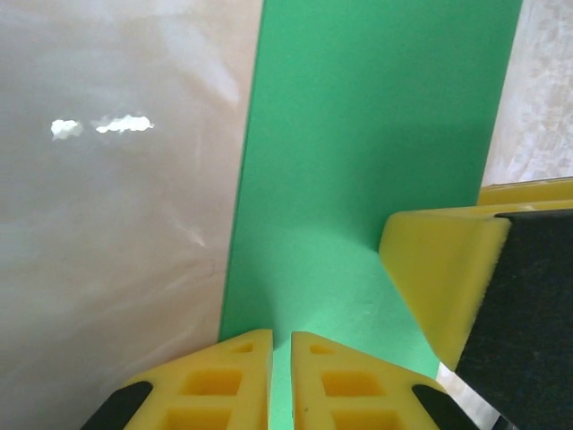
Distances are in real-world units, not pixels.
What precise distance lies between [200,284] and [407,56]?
0.081 metres

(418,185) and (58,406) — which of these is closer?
(58,406)

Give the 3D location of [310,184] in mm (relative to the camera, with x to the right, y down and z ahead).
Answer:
(7, -8, 87)

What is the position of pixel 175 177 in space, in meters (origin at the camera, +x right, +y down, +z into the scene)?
(-0.020, -0.007, 0.066)

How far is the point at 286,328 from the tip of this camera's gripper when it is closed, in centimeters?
0.5

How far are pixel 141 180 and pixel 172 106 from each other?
0.014 m

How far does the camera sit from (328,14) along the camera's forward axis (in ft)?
0.256

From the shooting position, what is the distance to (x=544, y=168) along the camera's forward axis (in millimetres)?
249

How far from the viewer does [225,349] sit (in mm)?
77

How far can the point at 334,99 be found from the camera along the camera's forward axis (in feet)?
0.280

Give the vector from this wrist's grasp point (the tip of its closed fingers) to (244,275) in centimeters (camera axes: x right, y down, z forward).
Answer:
(-0.9, -2.1, -1.2)

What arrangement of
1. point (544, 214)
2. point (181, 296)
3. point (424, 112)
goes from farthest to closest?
point (424, 112) → point (181, 296) → point (544, 214)

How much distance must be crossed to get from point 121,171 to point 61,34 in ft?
0.069

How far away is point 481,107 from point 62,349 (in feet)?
0.449

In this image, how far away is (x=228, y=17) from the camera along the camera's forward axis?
0.212 feet

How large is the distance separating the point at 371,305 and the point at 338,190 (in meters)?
0.042

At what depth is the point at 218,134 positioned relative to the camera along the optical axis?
6.9cm

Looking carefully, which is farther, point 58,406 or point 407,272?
point 407,272

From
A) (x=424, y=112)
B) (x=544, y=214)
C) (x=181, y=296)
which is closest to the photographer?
(x=544, y=214)

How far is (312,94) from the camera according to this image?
81 mm

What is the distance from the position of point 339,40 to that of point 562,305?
0.068m

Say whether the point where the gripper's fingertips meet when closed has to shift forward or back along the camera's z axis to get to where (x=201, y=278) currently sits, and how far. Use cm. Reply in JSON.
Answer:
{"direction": "back", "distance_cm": 1.8}

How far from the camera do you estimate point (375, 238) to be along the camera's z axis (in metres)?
0.107

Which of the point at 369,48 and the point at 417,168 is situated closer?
the point at 369,48

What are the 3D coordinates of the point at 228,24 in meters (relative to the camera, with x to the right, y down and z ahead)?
(-0.010, -0.036, 0.065)

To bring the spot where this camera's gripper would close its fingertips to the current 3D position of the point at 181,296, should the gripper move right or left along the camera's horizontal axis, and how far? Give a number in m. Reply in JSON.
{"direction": "left", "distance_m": 0.021}

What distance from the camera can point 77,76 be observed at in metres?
0.051
